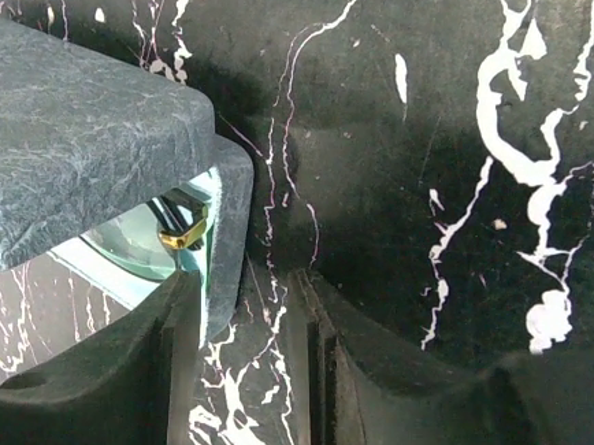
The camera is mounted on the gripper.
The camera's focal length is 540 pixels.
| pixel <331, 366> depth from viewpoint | 9.8 centimeters |
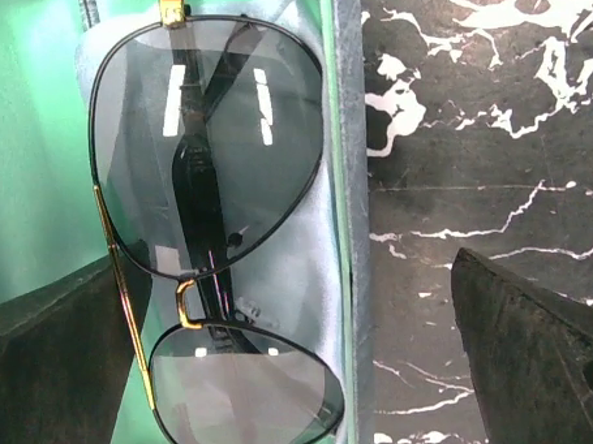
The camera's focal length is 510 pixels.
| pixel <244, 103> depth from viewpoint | 12.9 centimeters |
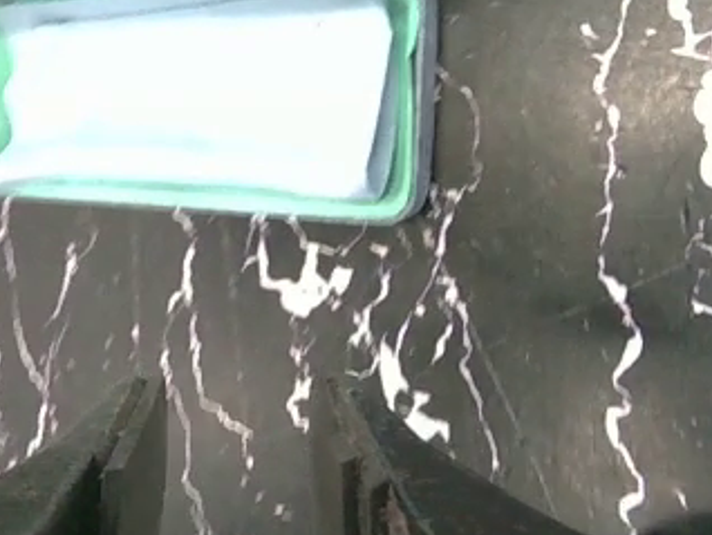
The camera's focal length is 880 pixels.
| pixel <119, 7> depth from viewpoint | 26.5 centimeters |
